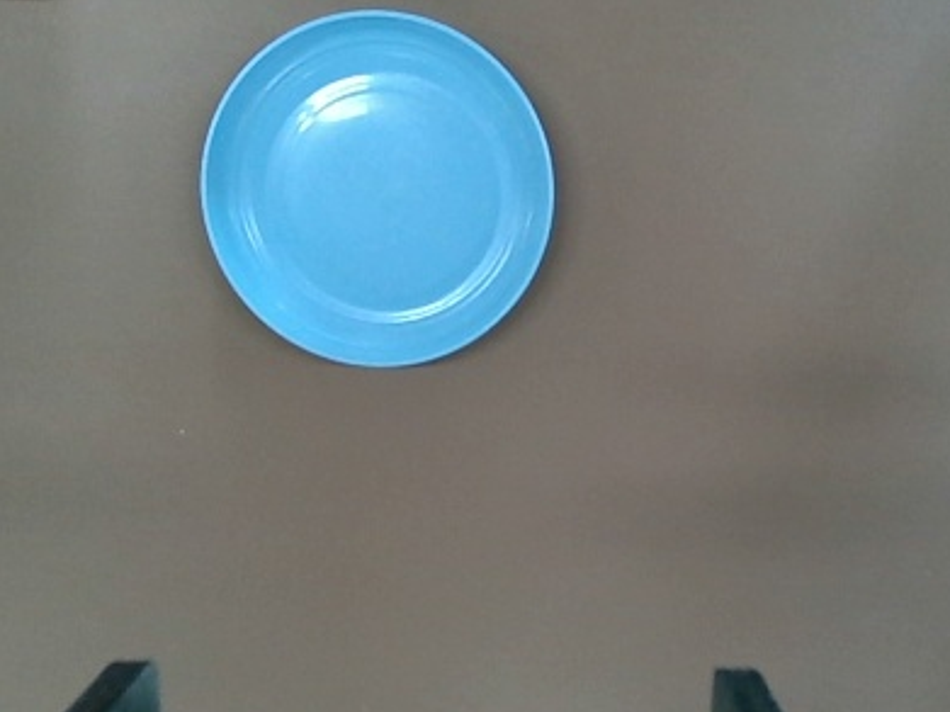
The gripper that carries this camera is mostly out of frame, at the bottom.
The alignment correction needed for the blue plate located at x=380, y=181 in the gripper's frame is 59 mm to the left and 112 mm up.
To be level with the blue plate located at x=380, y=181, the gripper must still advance 402 mm.
